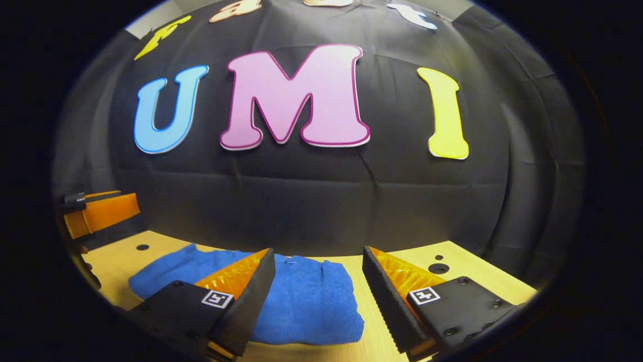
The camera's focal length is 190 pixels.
Checking: how far is the spot at (416, 113) from my camera right now? Answer in cm.
38.3
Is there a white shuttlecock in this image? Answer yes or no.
No.
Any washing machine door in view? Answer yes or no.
No.
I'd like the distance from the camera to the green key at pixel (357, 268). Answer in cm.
Not in this picture.
How far is it from the spot at (261, 160) over to the spot at (458, 111)? Answer in cm.
58.7
